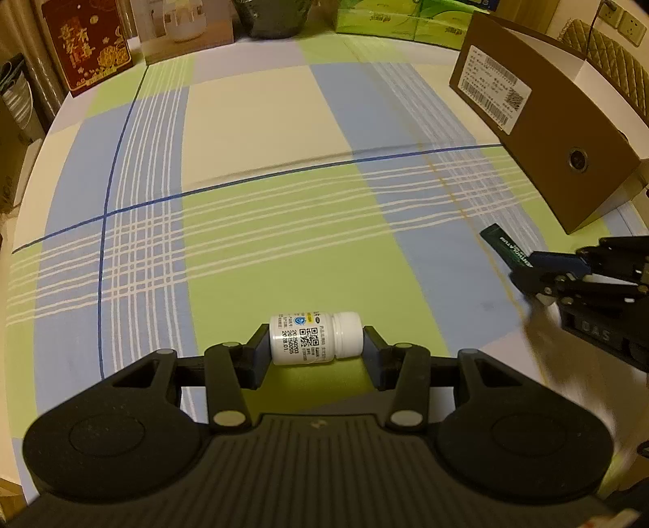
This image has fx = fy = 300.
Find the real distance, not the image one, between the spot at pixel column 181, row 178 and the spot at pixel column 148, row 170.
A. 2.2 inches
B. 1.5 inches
B.
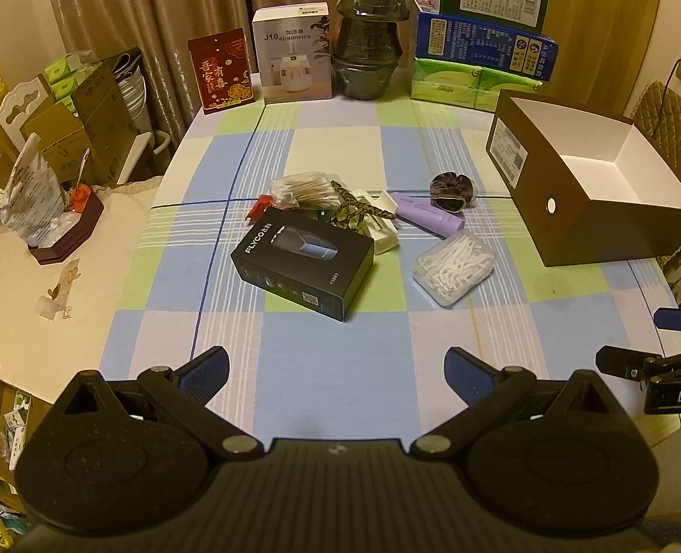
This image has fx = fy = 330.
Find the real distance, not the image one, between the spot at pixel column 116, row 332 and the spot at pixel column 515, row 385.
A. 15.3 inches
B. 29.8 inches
A.
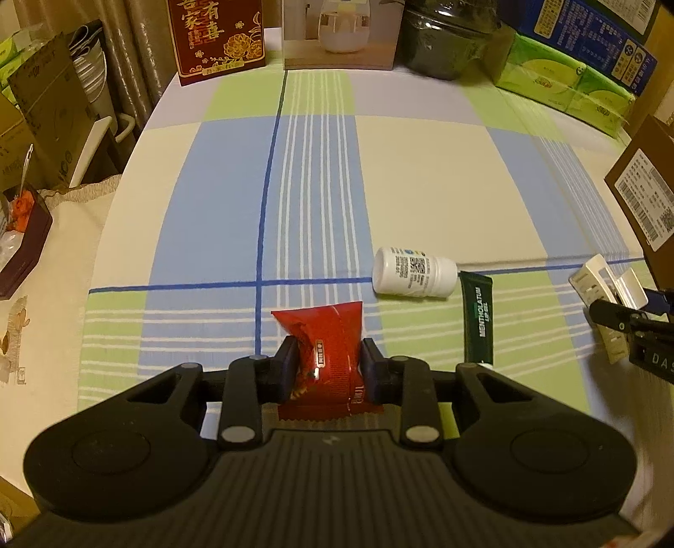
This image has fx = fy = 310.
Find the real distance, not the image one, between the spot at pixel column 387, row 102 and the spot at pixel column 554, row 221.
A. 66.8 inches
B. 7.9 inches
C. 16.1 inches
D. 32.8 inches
B.
